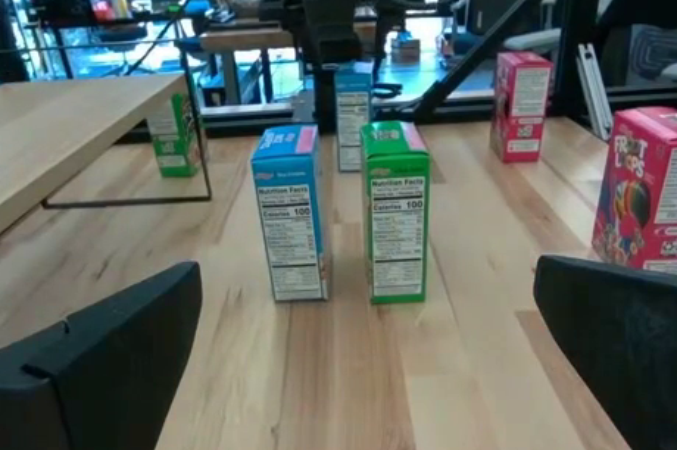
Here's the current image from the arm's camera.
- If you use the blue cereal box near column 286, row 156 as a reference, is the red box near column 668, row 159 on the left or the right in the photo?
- right
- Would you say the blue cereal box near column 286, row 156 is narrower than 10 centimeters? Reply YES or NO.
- YES
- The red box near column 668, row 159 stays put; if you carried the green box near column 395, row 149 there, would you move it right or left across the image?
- right
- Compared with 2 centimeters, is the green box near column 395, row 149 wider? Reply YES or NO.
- YES
